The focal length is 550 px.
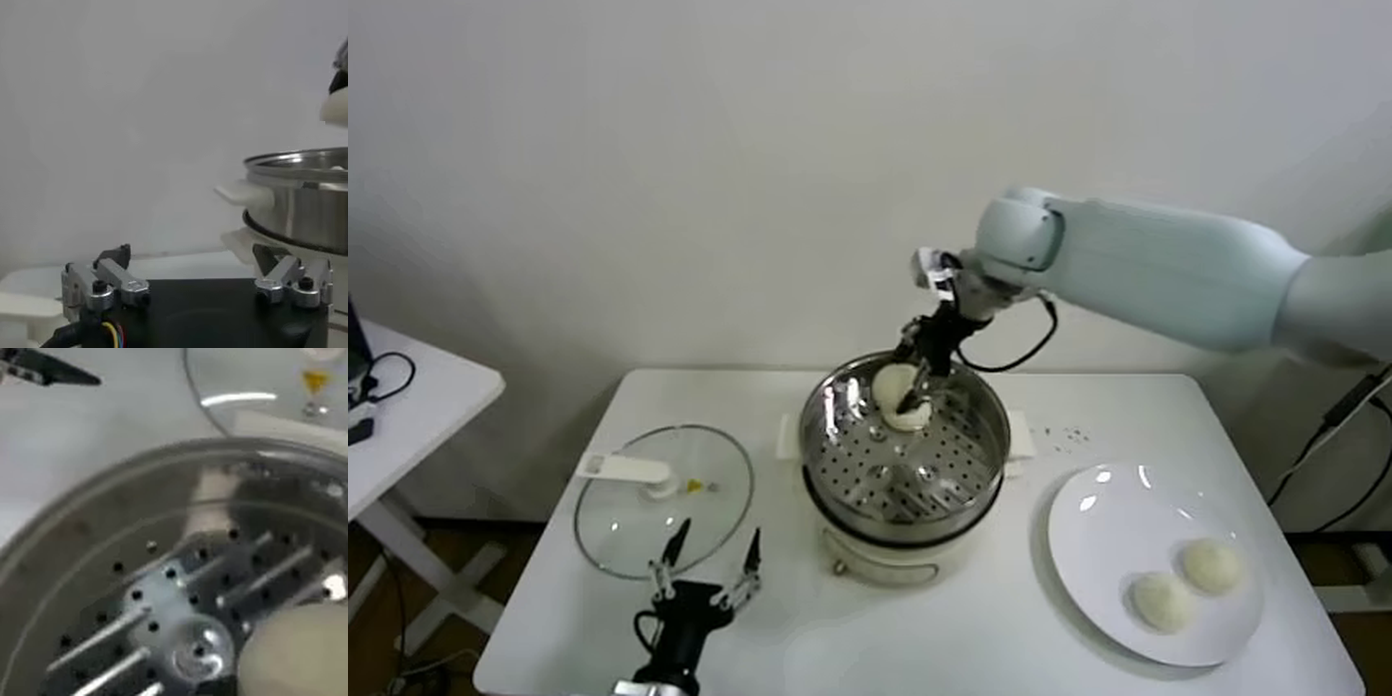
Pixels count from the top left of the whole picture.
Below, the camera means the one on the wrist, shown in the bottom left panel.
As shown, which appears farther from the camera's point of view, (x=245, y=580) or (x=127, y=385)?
(x=127, y=385)

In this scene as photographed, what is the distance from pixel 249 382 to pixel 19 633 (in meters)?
0.37

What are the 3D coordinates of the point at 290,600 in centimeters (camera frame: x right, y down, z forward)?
(7.6, 5.1, 34.7)

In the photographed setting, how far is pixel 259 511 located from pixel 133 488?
9.2 centimetres

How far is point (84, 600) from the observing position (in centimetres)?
35.6

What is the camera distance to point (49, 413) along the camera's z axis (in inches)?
23.07

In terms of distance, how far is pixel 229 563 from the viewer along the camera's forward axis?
361mm

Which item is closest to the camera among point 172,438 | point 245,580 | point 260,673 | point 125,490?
point 260,673

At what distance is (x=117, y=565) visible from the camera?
1.198 feet

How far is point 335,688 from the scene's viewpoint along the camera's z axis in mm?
211

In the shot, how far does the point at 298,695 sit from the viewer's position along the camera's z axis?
8.49 inches

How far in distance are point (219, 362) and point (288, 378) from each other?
0.08 metres

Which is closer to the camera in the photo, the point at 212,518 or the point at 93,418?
the point at 212,518

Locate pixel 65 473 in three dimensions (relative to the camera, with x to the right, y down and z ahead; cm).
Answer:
(-9.8, -4.4, 55.7)

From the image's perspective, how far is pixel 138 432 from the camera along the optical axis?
0.57 meters

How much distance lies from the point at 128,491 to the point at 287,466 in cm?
9.2

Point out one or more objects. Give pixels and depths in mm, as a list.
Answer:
- baozi [323, 668]: 216 mm
- steamer [10, 635]: 333 mm

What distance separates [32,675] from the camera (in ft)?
1.11
